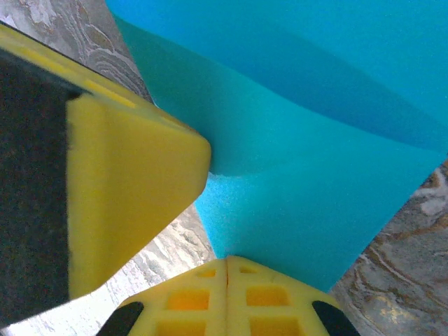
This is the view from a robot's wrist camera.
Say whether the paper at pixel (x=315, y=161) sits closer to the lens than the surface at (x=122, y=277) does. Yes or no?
yes
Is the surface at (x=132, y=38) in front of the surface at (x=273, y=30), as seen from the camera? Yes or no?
no
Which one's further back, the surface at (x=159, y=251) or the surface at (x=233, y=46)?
Farther: the surface at (x=159, y=251)
